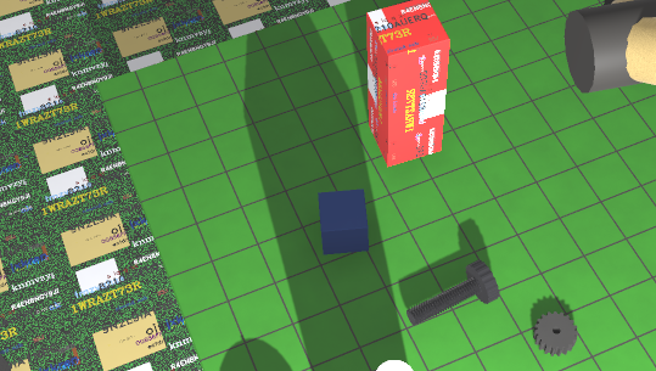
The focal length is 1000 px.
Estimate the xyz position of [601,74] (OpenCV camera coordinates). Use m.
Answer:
(0.243, -0.098, 0.881)

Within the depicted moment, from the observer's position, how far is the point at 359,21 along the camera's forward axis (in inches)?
53.74

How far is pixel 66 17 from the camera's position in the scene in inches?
89.64

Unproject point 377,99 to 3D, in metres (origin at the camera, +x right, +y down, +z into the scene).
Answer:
(0.058, -0.101, 1.168)

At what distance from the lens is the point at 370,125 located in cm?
125.4

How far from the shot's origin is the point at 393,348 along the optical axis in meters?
1.092

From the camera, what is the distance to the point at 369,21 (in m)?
1.094

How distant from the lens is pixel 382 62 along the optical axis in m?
1.091

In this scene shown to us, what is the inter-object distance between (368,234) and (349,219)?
1.07 inches

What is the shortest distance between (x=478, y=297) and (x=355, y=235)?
15.4 cm

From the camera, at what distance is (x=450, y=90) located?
1290mm

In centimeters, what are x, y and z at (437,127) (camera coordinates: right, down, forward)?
(13.1, -7.0, 119.3)

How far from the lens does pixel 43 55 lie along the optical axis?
2.216 m

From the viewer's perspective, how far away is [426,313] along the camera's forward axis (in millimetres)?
1082
